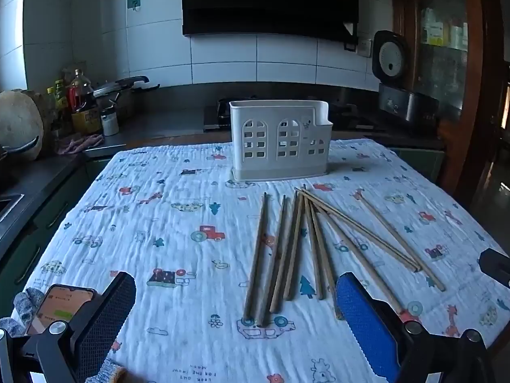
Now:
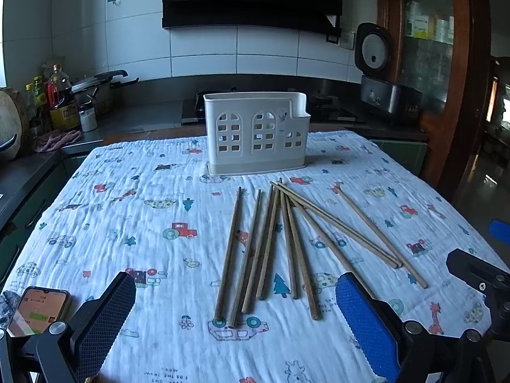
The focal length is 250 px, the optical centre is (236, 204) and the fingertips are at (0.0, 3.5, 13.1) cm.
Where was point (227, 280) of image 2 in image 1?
[255, 281]
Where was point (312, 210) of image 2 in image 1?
[336, 216]
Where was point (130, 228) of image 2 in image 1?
[157, 230]
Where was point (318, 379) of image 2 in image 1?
[342, 377]
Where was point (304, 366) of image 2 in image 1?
[329, 364]
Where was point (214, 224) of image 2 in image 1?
[241, 227]
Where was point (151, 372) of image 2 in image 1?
[180, 369]
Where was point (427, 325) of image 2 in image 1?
[444, 327]
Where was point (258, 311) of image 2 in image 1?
[285, 311]
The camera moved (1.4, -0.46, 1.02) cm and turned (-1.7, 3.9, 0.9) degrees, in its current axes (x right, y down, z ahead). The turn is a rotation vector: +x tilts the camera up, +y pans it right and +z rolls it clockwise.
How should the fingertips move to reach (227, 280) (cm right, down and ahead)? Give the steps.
Match in image 1: (255, 281)
Lens distortion: too large to triangulate
Estimated depth ≈ 26.1 cm
Right of the camera ≈ -0.9 cm
Down from the camera ≈ 8.2 cm
Offset = (right, down, depth) - fingertips = (-0.9, 8.2, 26.1) - (0.0, 3.5, 13.1) = (-0.9, 4.7, 13.0) cm
Would the fingertips close on that exact spot? no
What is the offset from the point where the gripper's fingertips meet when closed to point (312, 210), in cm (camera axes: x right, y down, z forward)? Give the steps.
Match in image 1: (336, 216)
Lens distortion: small
Without the rotation = (336, 216) rotated by (1.7, -3.9, -0.9) degrees = (317, 207)
Disparity in x = 317 - 312 = 5 px, too small to triangulate
Estimated depth ≈ 35.5 cm
Right of the camera ≈ 11.3 cm
Down from the camera ≈ 0.9 cm
Offset = (right, down, depth) - fingertips = (11.3, 0.9, 35.5) - (0.0, 3.5, 13.1) = (11.3, -2.6, 22.4) cm
Would the fingertips close on that exact spot? no
